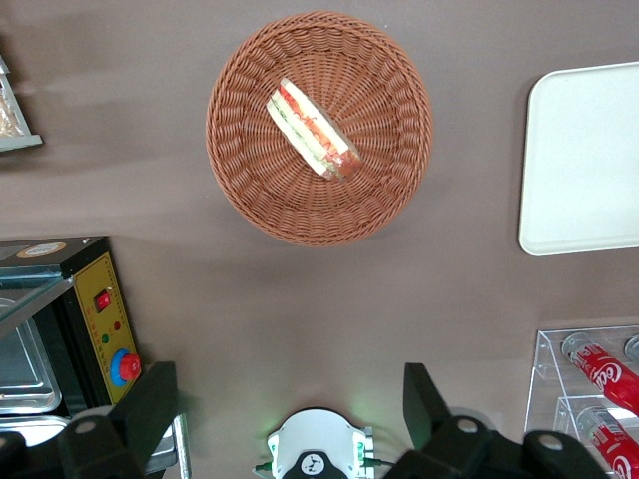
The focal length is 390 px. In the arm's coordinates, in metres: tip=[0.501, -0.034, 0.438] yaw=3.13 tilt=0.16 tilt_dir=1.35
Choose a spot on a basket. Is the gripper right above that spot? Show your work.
Basket: at (342, 62)
Spot straight below the gripper: (321, 188)
Error right in the image ≈ 0.031 m
Error up in the image ≈ 0.166 m
Image right, in the arm's axes = (cos(yaw), sin(yaw)) = (cos(3.13), sin(3.13)) = (-1.000, 0.012)
Image up, in the arm's axes = (-sin(yaw), cos(yaw)) = (-0.012, -1.000)
Move = error right × image right + error up × image up = 0.031 × (-1.000, 0.012) + 0.166 × (-0.012, -1.000) = (-0.033, -0.166) m
Target = tip + move = (0.501, -0.034) + (-0.033, -0.166) = (0.468, -0.200) m
Distance to move = √((-0.033)² + (-0.166)²) = 0.169 m
Lined up (within 0.02 m)? 0.169 ≥ 0.02, so no
